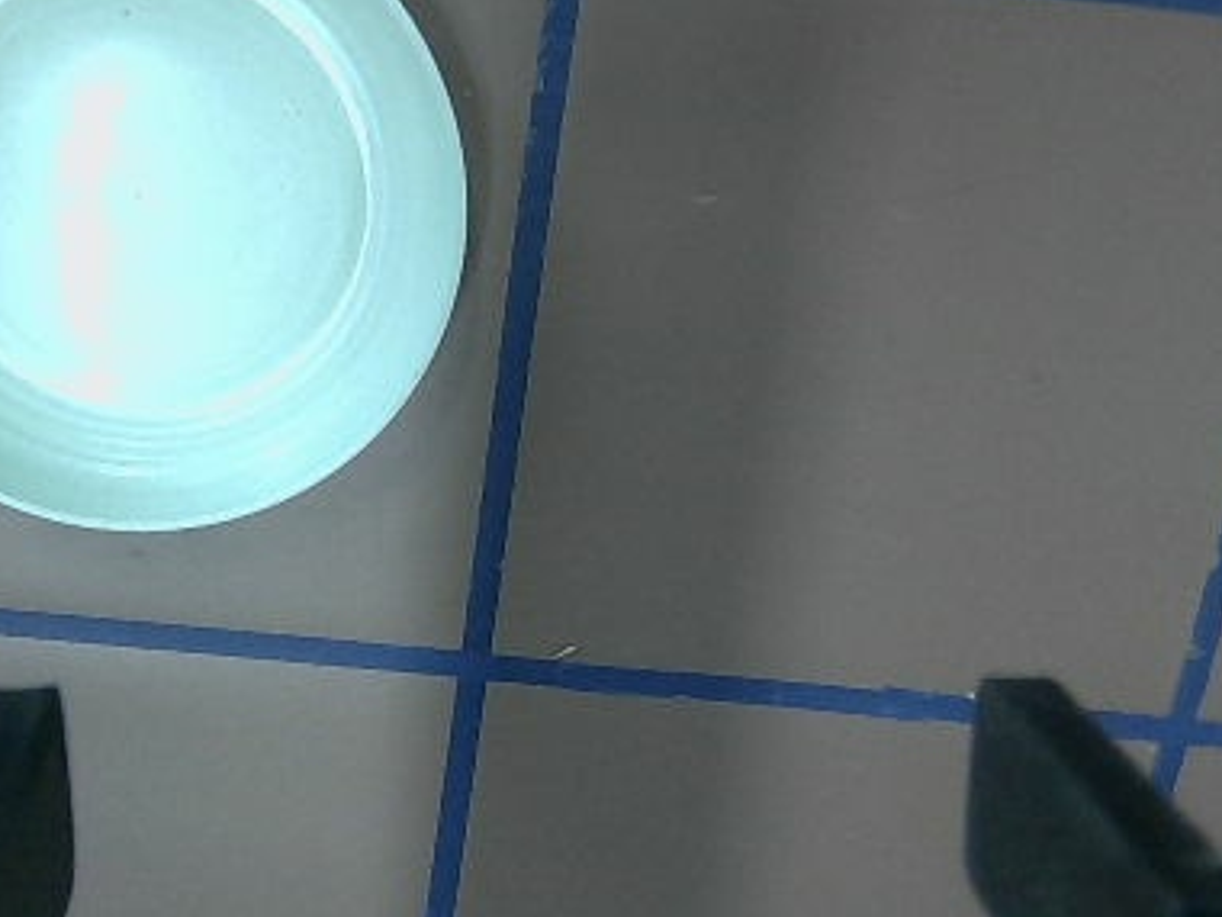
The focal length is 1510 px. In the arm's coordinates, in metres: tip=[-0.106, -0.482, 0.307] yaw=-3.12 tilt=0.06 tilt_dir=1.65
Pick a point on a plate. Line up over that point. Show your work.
Plate: at (123, 188)
Where the gripper would land: (465, 222)
Error right in the image ~ -0.101 m
Error up in the image ~ 0.009 m
Image right, in the arm's axes = (cos(yaw), sin(yaw)) = (cos(-3.12), sin(-3.12)) = (-1.000, -0.022)
Image up, in the arm's axes = (-sin(yaw), cos(yaw)) = (0.022, -1.000)
Move = error right * image right + error up * image up = -0.101 * (-1.000, -0.022) + 0.009 * (0.022, -1.000) = (0.101, -0.007) m
Target = tip + move = (-0.106, -0.482) + (0.101, -0.007) = (-0.005, -0.489) m
Distance to move = sqrt(0.101**2 + (-0.007)**2) = 0.101 m
Lined up already (within 0.02 m)? 0.101 >= 0.02, so no
